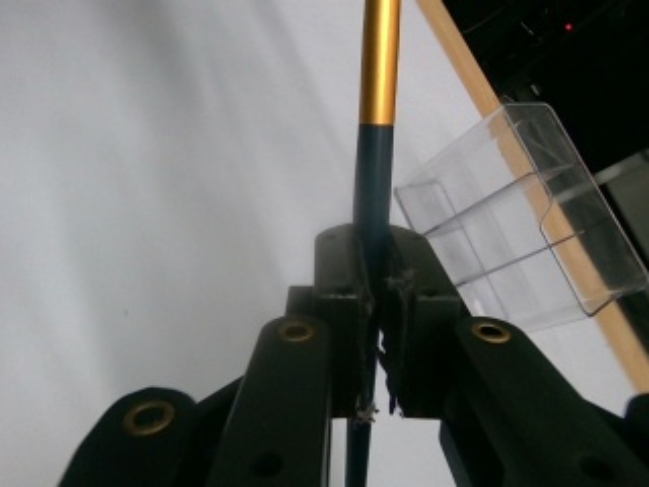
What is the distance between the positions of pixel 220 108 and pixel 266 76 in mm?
52

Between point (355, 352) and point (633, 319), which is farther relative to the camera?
point (633, 319)

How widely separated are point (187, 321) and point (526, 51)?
1.786 m

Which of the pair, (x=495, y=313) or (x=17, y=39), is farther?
(x=495, y=313)

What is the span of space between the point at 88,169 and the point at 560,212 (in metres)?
0.278

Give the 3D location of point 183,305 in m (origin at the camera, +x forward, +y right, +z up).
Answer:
(0.213, -0.068, -0.030)

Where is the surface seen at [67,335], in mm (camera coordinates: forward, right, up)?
(183, -107, -39)

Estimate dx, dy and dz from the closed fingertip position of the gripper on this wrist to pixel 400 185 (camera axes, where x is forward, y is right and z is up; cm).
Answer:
(20.9, 4.7, 4.9)

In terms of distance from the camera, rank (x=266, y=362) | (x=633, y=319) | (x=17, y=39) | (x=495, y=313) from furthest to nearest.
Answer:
1. (x=633, y=319)
2. (x=495, y=313)
3. (x=17, y=39)
4. (x=266, y=362)

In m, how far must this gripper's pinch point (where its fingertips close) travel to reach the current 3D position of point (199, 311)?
0.128

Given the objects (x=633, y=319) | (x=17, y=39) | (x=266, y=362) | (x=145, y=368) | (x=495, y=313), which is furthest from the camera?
(x=633, y=319)

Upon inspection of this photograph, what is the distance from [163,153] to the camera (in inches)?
9.41

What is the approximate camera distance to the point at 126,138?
0.231 m

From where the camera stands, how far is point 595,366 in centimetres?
37.7

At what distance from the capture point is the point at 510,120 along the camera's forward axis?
9.76 inches

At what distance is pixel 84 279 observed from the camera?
0.195 metres

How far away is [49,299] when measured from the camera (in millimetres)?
185

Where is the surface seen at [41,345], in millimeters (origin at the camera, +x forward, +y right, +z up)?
(177, -114, -41)

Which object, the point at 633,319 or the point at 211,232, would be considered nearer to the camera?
the point at 211,232

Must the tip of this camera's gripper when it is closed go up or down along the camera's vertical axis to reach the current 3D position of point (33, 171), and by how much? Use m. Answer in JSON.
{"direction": "up", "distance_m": 0.039}

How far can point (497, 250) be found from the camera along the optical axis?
0.269m

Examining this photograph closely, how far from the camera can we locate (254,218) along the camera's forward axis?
0.254 m

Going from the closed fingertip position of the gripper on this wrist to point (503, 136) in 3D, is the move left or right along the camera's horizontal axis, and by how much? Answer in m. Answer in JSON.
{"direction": "right", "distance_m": 0.094}

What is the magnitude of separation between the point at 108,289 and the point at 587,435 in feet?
0.641

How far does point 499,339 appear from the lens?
69mm

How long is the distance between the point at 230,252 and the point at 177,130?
0.253 ft

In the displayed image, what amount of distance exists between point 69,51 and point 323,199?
163 millimetres
